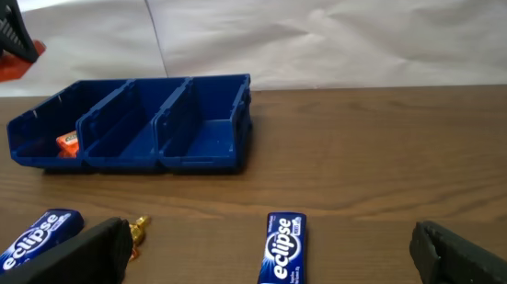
How should I move — left/right, up/down — so the gripper aims at the blue mint box located at x=282, y=271?
A: right by 0.005 m / down by 0.135 m
B: right by 0.005 m / up by 0.135 m
-> A
Would the gripper still be short of the blue mint box located at x=282, y=271 after advancing 0.04 m in the direction it points?
A: No
B: Yes
-> B
